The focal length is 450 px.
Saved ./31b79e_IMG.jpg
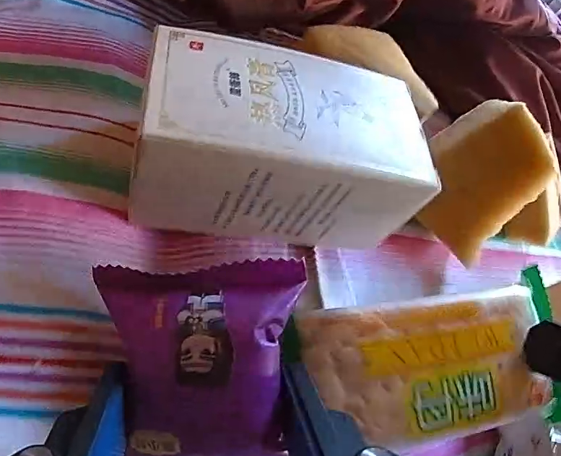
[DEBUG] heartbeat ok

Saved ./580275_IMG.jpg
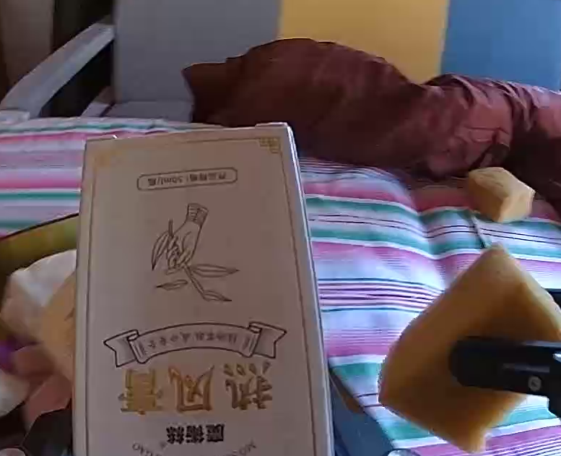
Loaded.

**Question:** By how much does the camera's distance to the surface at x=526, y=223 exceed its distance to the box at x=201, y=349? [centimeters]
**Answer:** 37.7 centimeters

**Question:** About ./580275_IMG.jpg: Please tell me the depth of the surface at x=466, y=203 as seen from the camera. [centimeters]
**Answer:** 45.0 centimeters

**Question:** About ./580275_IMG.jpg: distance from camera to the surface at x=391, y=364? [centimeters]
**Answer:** 18.5 centimeters

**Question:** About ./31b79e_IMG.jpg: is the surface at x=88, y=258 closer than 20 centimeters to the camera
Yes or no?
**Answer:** yes

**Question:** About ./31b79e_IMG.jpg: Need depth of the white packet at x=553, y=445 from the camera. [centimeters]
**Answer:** 16.2 centimeters

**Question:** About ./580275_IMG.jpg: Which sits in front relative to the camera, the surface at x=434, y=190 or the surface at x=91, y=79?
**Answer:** the surface at x=434, y=190

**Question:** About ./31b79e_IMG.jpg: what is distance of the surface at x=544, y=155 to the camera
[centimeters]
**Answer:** 18.8 centimeters

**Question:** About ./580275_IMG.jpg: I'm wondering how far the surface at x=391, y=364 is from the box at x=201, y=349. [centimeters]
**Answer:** 13.3 centimeters

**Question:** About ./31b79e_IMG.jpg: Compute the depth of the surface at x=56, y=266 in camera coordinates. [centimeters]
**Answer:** 12.6 centimeters

